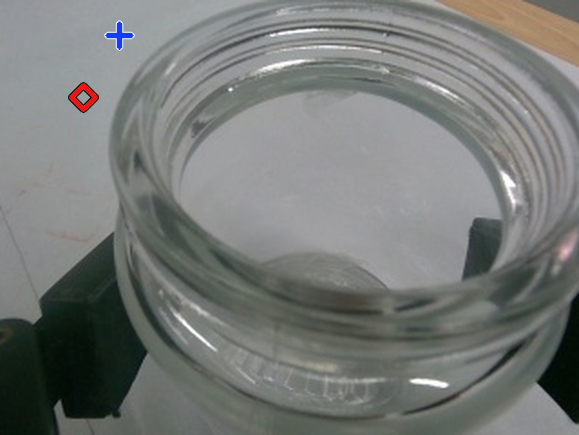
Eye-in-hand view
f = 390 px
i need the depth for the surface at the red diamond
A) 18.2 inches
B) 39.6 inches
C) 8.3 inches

C

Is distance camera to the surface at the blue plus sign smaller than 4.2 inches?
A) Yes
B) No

B

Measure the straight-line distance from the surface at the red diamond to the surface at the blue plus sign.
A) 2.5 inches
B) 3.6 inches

A

